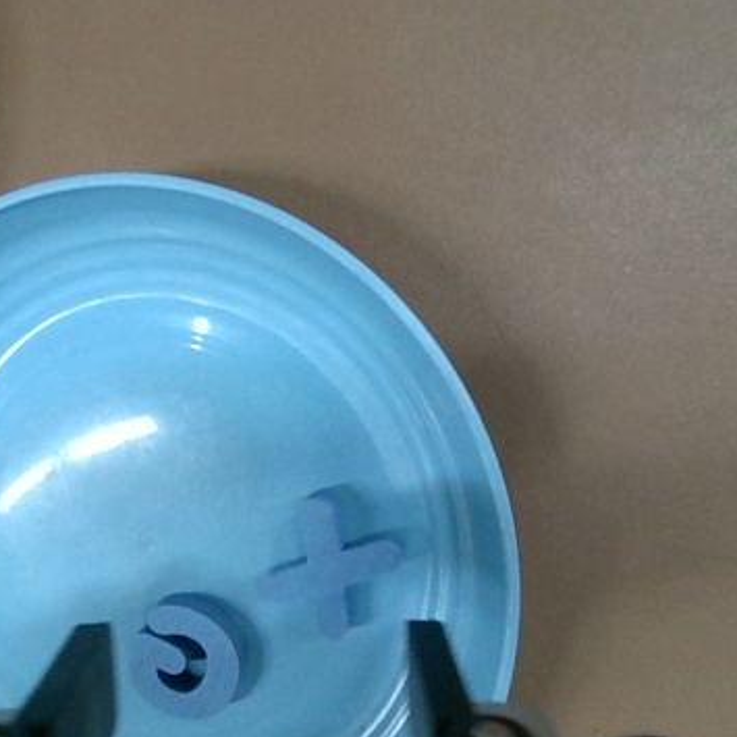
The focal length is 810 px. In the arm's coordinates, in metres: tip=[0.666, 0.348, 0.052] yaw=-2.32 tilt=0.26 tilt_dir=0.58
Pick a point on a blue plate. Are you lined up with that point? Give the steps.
Blue plate: pixel (129, 403)
Going straight down, the gripper lands at: (313, 579)
Error right in the image ≈ -0.054 m
Error up in the image ≈ 0.045 m
Image right, in the arm's axes = (cos(yaw), sin(yaw)) = (cos(-2.32), sin(-2.32)) = (-0.681, -0.732)
Image up, in the arm's axes = (-sin(yaw), cos(yaw)) = (0.732, -0.681)
Move = error right · image right + error up · image up = -0.054 · (-0.681, -0.732) + 0.045 · (0.732, -0.681) = (0.070, 0.009) m
New position = tip + move = (0.666, 0.348) + (0.070, 0.009) = (0.736, 0.357) m
Length of the move = √(0.070² + 0.009²) = 0.071 m
Lined up (within 0.02 m)? 0.071 ≥ 0.02, so no
